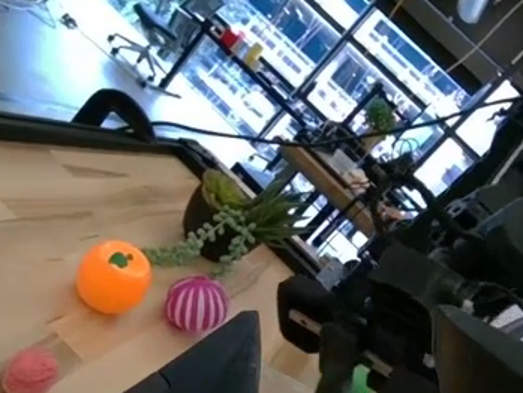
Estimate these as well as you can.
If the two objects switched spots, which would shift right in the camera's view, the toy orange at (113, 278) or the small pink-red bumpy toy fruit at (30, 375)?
The small pink-red bumpy toy fruit.
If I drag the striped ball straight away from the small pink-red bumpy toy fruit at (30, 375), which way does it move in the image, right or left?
Right.
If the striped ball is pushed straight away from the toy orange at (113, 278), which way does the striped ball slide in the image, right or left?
Right.
